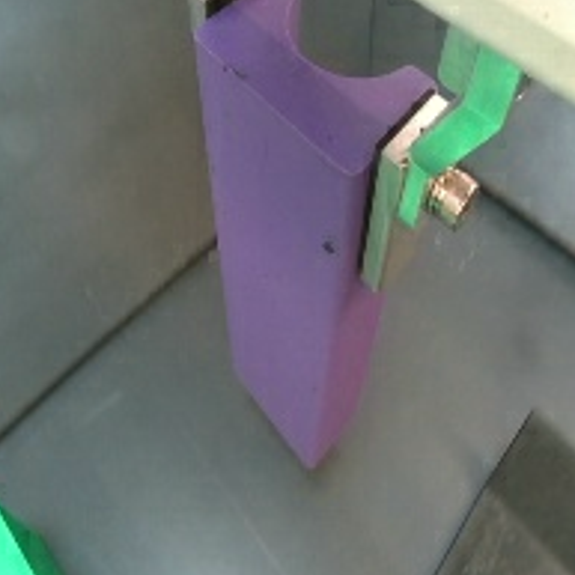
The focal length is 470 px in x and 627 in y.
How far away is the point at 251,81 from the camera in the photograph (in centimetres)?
11.7

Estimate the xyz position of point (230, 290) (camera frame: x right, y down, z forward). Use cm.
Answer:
(-2.4, 0.1, 19.7)

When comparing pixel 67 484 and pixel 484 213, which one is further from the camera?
pixel 484 213

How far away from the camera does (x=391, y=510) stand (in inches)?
10.06

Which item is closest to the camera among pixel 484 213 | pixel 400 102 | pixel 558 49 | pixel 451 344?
pixel 558 49

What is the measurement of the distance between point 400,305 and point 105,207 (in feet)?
0.649

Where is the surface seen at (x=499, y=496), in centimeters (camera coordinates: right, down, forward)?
(11.3, 8.4, 25.0)

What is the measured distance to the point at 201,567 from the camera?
0.798ft

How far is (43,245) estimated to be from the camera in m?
0.273

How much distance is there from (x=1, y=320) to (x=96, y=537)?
0.107m

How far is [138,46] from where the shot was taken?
29.4cm

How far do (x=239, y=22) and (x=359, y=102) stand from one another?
1.59 inches

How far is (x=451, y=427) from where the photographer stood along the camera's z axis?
0.276 m

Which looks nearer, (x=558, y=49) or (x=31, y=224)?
(x=558, y=49)

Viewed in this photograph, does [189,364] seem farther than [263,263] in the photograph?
Yes

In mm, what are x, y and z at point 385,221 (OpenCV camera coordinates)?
(25, -12, 116)

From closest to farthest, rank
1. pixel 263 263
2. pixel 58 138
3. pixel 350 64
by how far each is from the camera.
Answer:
pixel 263 263
pixel 58 138
pixel 350 64

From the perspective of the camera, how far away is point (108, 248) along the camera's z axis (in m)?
0.292

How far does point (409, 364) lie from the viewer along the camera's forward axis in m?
0.294

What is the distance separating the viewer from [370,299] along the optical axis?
0.160 metres

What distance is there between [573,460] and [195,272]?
0.238 metres

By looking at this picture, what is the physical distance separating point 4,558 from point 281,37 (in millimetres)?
197

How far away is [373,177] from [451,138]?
0.063 feet
